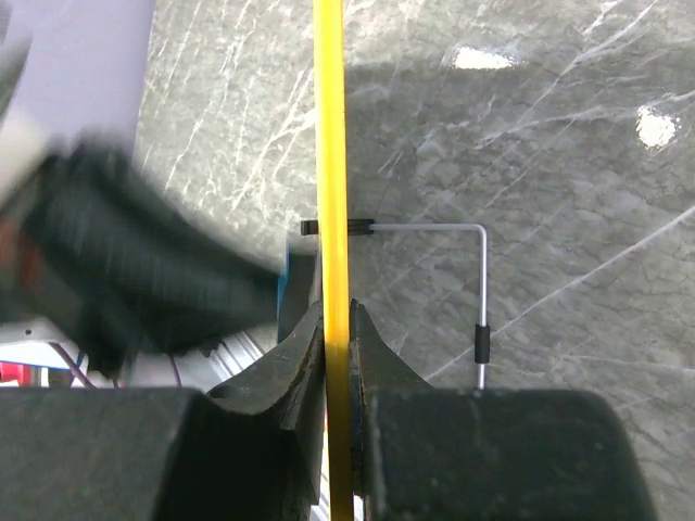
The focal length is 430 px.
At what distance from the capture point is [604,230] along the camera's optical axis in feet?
0.814

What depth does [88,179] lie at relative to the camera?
16.0 cm

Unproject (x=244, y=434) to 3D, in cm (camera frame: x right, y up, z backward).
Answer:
(-1.2, -1.9, -4.5)

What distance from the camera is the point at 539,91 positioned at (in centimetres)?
26.6

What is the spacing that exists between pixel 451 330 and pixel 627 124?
175 millimetres

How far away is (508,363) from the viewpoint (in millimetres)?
293

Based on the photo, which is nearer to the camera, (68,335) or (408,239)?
(68,335)

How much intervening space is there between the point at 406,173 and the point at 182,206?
0.383 meters

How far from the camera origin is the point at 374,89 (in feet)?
1.159

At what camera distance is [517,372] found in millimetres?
290

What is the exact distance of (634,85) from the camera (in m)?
0.232

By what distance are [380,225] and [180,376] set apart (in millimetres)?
445

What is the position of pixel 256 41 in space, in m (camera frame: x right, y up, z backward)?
(-0.107, 0.232, -0.454)

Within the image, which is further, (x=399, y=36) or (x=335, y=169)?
(x=399, y=36)

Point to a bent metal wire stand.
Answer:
(483, 282)

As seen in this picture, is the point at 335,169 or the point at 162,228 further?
the point at 162,228

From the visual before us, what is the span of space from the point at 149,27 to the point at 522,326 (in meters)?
0.681

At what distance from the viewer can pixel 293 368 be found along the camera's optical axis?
3.42 inches
